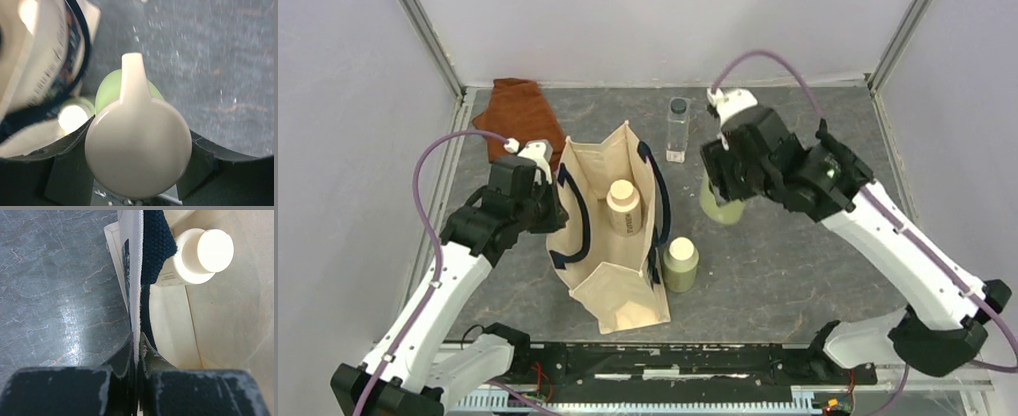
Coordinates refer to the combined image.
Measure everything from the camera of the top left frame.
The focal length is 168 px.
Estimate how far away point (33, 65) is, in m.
0.214
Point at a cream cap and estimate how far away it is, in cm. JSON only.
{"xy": [138, 148], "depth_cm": 8.4}
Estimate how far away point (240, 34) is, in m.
0.442
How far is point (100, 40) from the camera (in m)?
0.419
